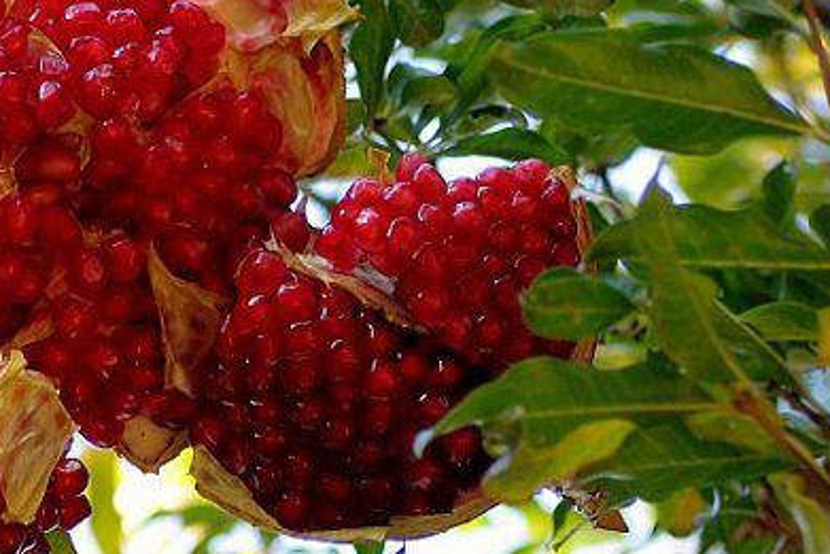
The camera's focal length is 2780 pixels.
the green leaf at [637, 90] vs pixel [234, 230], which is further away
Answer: pixel [234, 230]
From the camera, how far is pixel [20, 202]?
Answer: 61.6 cm
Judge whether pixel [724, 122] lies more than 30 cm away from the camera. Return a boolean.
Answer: true
